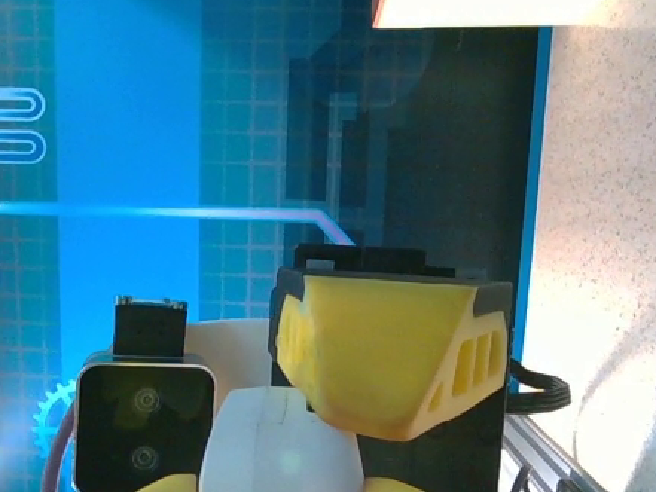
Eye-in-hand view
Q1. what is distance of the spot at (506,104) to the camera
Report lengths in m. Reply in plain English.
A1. The z-distance from the camera to the spot at (506,104) is 0.761 m.

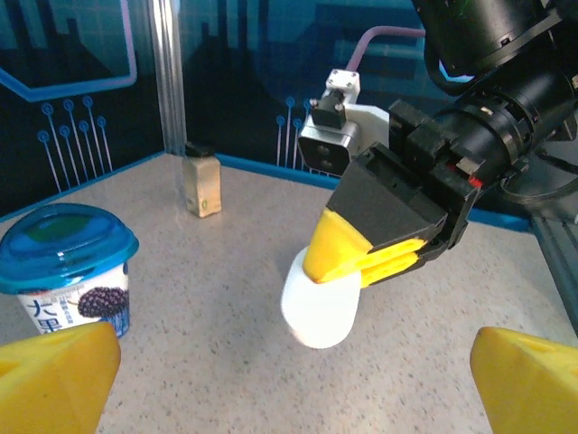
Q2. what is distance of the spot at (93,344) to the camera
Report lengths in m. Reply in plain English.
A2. The z-distance from the camera to the spot at (93,344) is 0.082 m.

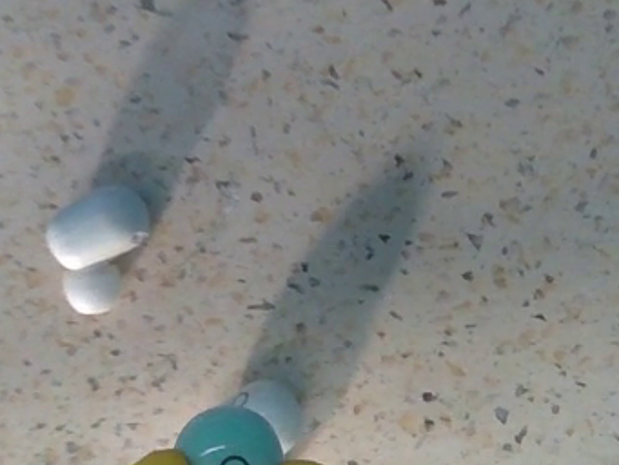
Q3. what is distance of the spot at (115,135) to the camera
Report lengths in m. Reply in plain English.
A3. The z-distance from the camera to the spot at (115,135) is 0.150 m.

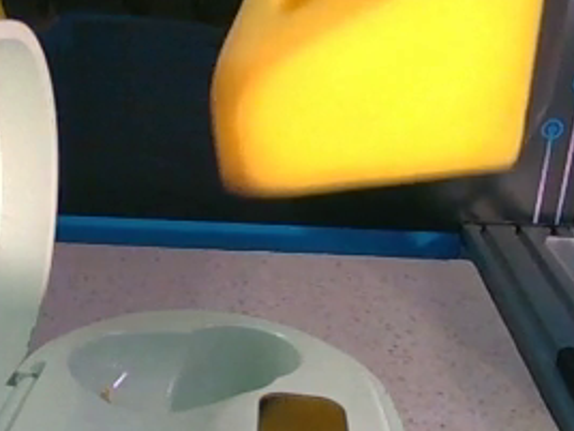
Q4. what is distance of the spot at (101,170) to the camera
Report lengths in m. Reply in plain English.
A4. The z-distance from the camera to the spot at (101,170) is 0.732 m.

